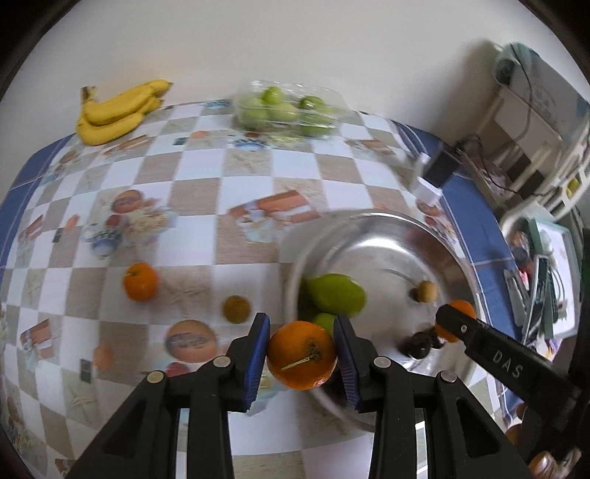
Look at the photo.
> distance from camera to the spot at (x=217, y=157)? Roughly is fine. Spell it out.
eleven inches
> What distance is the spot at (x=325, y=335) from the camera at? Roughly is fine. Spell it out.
four inches
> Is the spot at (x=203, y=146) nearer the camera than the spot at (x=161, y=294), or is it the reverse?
the spot at (x=161, y=294)
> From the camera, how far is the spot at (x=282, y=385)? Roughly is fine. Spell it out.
seven inches
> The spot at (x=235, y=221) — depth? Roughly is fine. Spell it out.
nine inches
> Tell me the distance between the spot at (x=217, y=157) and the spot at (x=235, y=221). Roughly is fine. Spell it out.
five inches
